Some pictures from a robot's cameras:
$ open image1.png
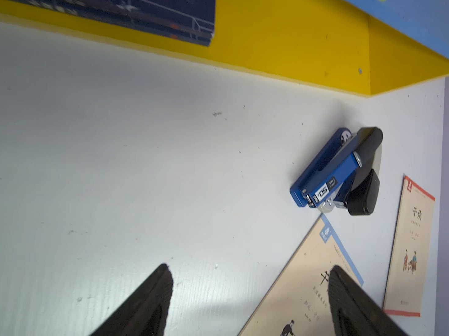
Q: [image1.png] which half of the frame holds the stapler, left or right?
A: Right.
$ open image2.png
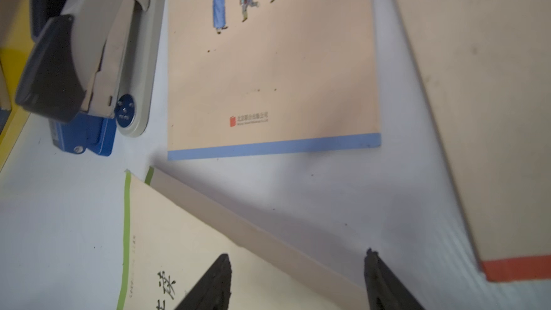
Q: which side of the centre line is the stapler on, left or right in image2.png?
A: Left.
